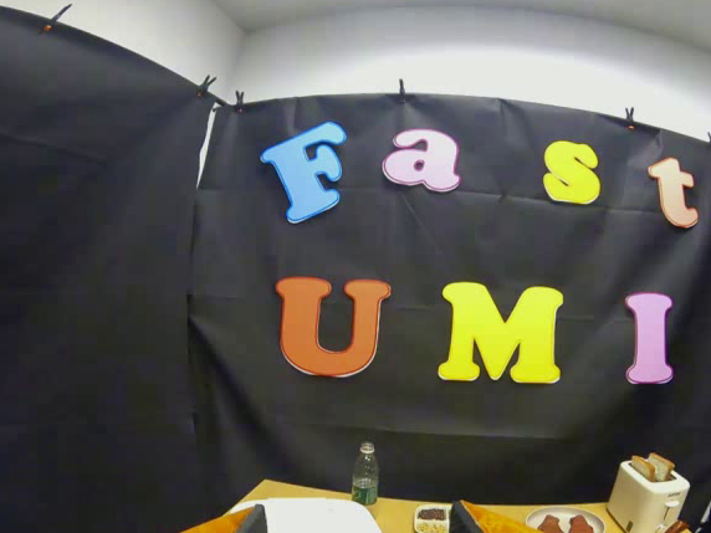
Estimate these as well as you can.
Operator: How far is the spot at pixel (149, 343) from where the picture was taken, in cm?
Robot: Close to 93.6 centimetres.
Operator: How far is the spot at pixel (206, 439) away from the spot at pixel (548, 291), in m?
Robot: I get 1.105 metres.
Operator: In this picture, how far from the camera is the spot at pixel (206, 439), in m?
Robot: 1.024 metres, roughly.
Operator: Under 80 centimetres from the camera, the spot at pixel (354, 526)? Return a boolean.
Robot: True
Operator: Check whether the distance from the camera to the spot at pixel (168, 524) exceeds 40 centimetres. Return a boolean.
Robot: True
